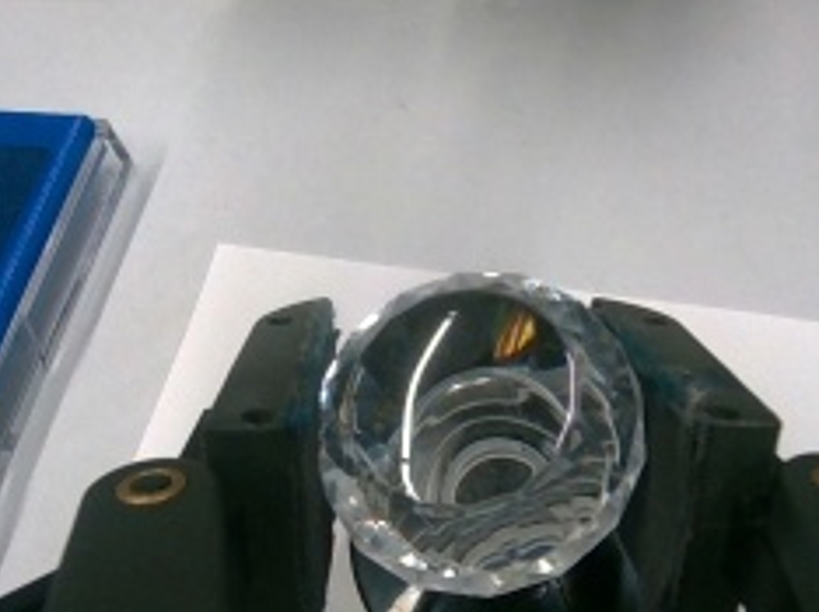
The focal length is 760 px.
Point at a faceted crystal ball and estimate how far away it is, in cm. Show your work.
Position in the image: (481, 445)
Opposite edges: (323, 437), (642, 437)
Span in pixels = 642 - 323 = 319 px
Real span ≈ 3.5 cm
Depth = focal length · real span / span in pixels = 760 · 3.5 / 319 = 8.3 cm
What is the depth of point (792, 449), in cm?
13.6
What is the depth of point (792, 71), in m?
0.167
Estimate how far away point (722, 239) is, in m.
0.154
